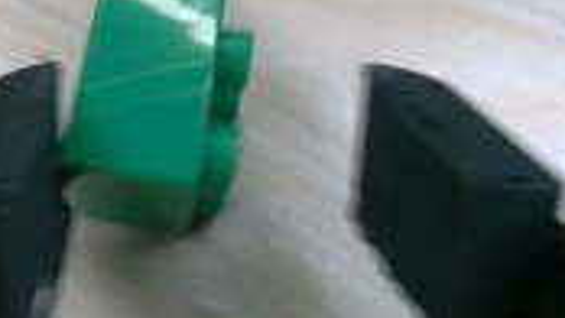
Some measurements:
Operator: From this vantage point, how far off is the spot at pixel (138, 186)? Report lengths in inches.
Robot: 3.4
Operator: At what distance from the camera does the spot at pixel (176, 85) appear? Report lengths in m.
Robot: 0.087
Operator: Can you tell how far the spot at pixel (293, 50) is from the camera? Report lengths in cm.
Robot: 14.1
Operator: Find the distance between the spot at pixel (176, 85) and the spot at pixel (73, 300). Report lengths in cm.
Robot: 5.1
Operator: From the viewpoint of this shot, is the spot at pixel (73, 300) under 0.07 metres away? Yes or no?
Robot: No.
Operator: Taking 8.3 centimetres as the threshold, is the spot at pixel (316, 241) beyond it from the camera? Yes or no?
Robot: Yes.
